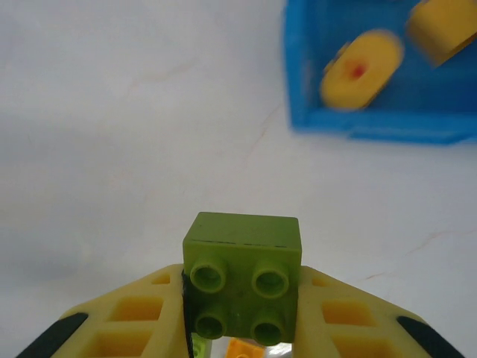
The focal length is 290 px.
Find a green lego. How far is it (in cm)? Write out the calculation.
Position in the image: (242, 259)
Edges: (236, 336), (244, 215)
Apparent size = √((244 − 236)² + (336 − 215)²) = 121 px
Actual size ≈ 3.5 cm
Depth = focal length × actual size / apparent size = 290 × 3.5 / 121 = 8.4 cm
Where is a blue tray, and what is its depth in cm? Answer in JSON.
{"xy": [426, 104], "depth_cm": 23.4}
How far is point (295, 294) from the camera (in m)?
0.076
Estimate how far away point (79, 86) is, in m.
0.347
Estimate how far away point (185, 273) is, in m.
0.084
